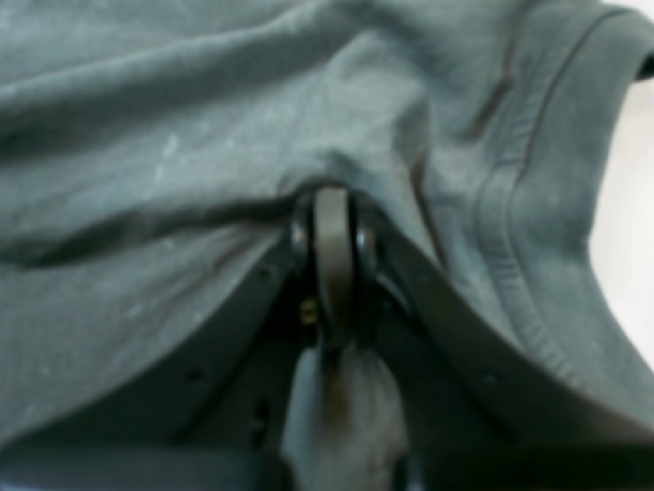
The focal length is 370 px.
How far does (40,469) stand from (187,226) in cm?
8.4

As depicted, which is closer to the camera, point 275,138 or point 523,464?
point 523,464

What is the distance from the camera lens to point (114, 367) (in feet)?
0.363

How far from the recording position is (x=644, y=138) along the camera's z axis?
117 mm

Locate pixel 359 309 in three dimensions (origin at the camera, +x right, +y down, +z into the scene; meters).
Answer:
(0.009, 0.017, 0.098)

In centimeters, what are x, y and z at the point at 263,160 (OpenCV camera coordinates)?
(-1.9, -2.6, 11.6)

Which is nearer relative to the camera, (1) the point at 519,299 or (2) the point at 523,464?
(2) the point at 523,464

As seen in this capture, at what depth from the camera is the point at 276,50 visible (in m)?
0.121

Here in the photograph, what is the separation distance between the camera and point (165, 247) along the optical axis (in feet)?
0.382

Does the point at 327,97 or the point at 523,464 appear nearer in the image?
the point at 523,464

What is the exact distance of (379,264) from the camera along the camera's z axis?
0.293 feet

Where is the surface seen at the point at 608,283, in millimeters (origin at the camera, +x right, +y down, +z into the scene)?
(88, 12, 111)

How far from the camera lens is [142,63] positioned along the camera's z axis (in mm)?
117

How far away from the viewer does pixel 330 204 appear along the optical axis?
0.325 ft

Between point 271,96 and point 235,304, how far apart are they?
0.078 meters

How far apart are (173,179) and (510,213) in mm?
104

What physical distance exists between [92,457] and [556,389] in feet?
0.195

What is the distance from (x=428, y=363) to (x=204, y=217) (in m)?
0.079

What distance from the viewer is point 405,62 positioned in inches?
4.92

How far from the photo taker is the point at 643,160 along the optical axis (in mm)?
116

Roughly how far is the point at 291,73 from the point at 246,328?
3.57 inches
